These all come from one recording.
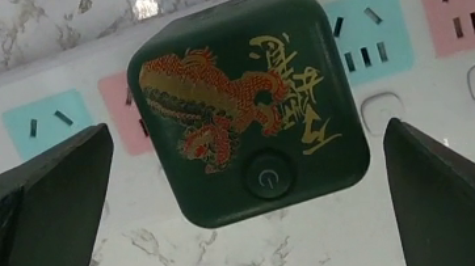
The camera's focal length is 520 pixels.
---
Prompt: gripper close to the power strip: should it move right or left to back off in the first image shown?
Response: Left.

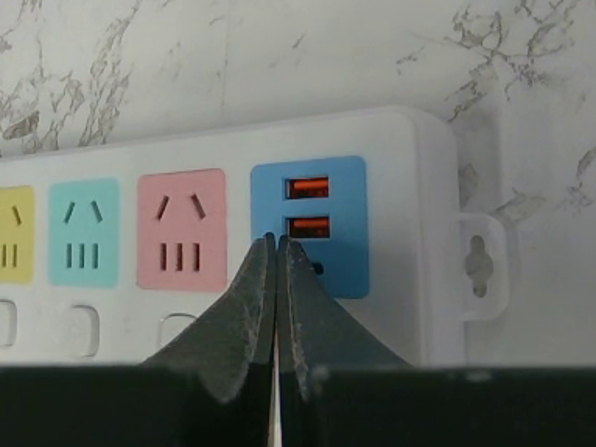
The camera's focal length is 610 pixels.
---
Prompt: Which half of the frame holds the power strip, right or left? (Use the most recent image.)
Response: Left.

